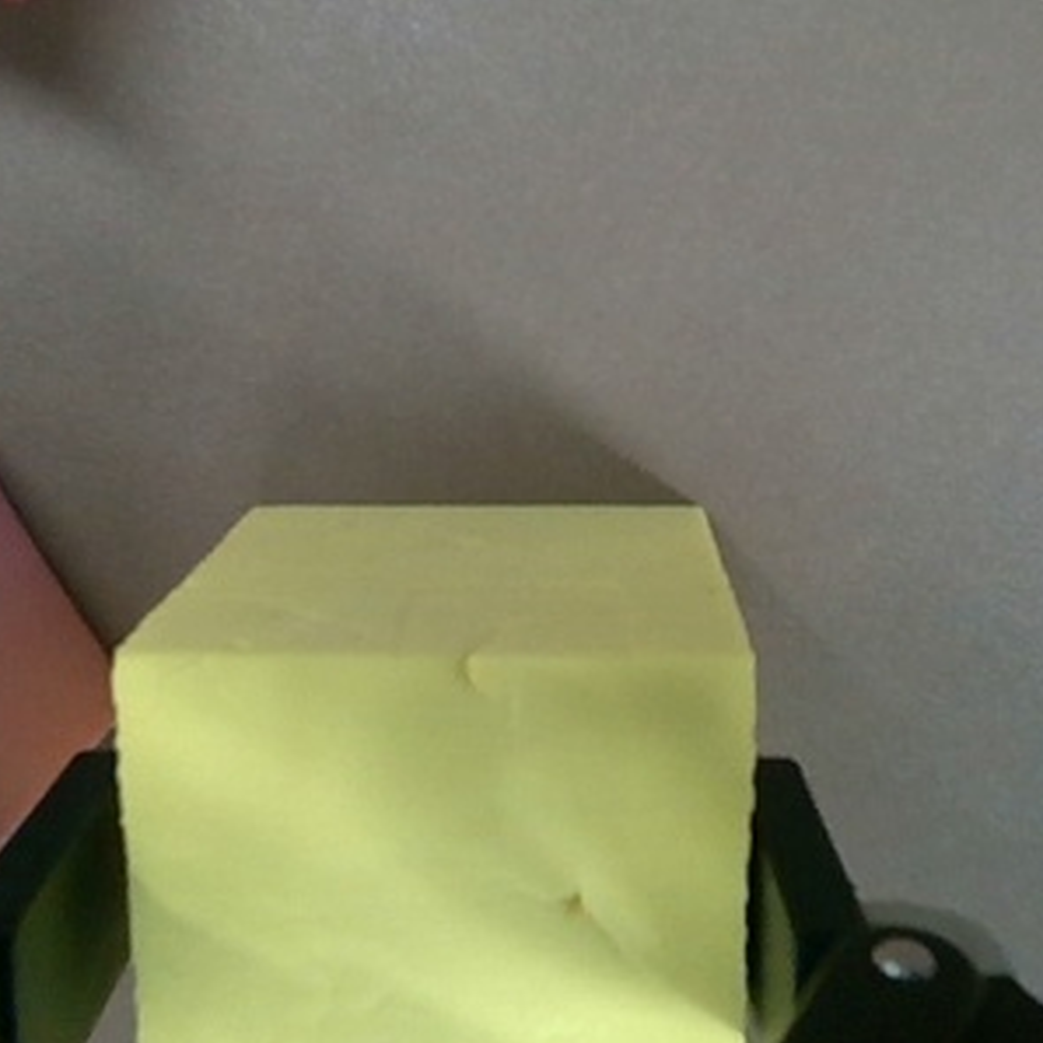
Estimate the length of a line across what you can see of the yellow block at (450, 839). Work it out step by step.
True size: about 6.0 cm
Edge pixels: (124, 839), (750, 839)
Apparent size = 750 - 124 = 626 px
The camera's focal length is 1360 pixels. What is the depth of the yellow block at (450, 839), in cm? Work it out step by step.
Depth = focal length * true size / apparent size = 1360 * 6.0 / 626 = 13.0 cm
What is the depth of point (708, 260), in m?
0.184
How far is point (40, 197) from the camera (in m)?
0.188
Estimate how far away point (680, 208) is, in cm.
18.3
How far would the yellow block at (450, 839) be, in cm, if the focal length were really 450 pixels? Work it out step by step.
Depth = focal length * true size / apparent size = 450 * 6.0 / 626 = 4.3 cm
